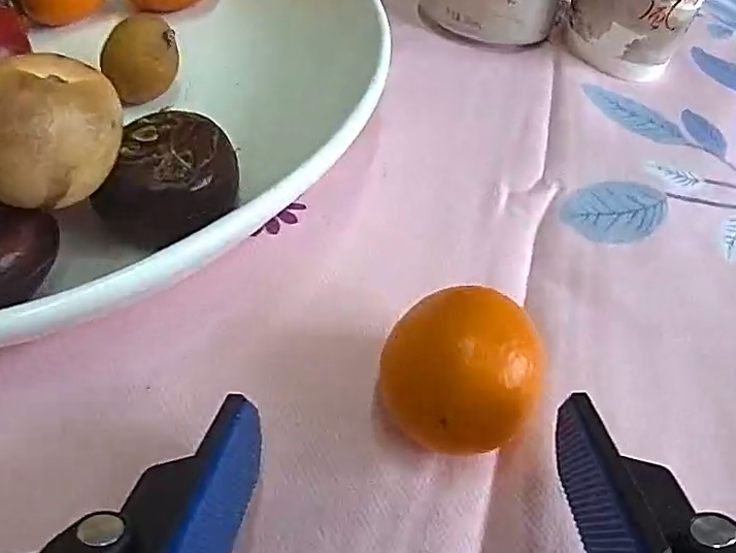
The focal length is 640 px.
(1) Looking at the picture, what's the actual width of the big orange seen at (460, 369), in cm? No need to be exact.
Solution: I'd put it at 4 cm.
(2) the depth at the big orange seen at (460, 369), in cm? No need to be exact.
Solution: It's about 13 cm away.
